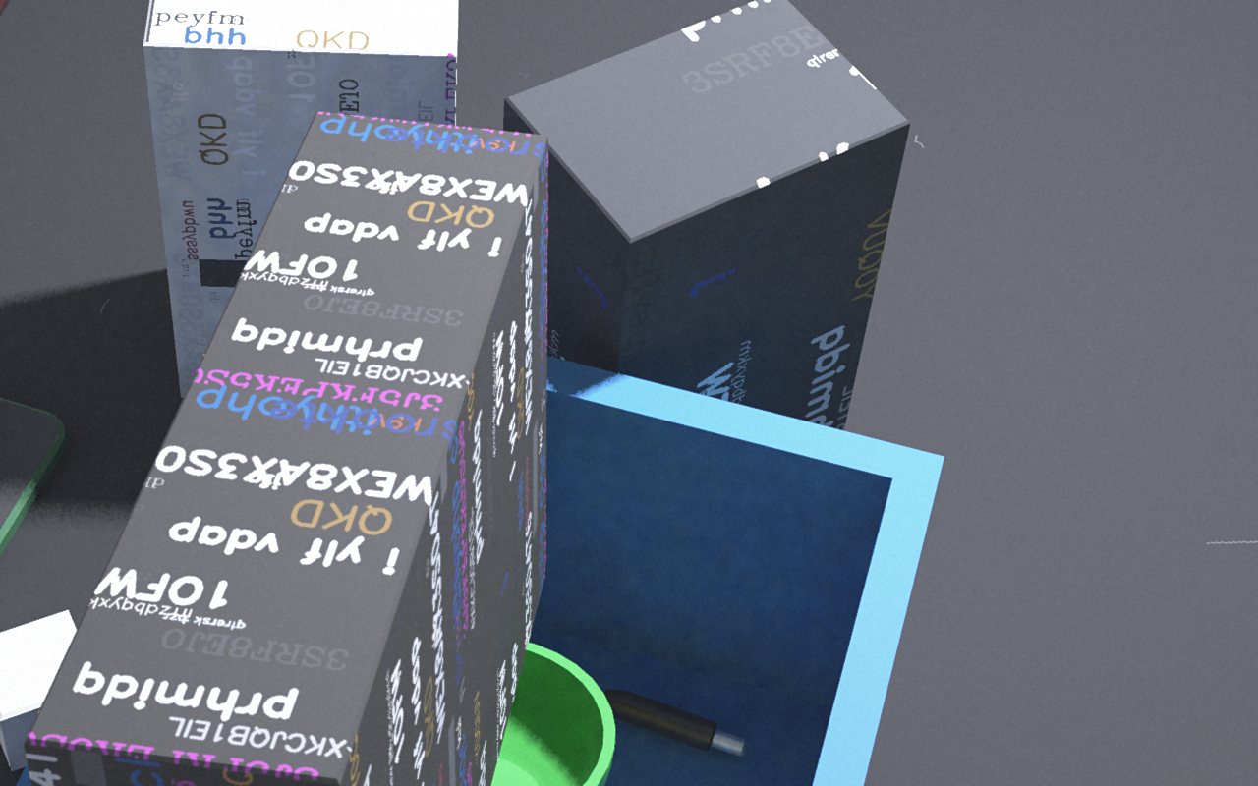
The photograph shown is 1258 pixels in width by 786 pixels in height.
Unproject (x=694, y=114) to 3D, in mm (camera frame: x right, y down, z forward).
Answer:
(19, -80, 705)

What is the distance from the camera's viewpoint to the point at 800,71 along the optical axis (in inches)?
28.34

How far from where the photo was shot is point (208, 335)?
81.2cm

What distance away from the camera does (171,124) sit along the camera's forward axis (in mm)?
739

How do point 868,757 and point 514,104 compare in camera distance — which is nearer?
point 868,757

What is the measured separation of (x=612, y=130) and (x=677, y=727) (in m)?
0.187

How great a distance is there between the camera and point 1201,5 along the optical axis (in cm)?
101.1

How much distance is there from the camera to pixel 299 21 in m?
0.726

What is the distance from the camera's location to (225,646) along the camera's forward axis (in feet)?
1.518

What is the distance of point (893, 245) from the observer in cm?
90.8

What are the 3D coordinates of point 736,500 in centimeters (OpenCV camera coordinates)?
(3.1, 3.1, 70.7)

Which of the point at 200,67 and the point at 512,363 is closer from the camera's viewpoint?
the point at 512,363

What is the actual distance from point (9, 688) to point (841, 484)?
0.829ft

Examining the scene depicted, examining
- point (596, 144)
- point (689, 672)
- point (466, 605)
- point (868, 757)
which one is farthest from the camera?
point (689, 672)

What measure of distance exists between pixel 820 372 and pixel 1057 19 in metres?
0.286

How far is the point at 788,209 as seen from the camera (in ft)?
2.312

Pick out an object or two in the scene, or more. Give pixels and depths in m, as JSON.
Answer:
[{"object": "plug", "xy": [671, 722], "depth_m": 0.752}]

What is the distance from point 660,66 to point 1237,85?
353mm
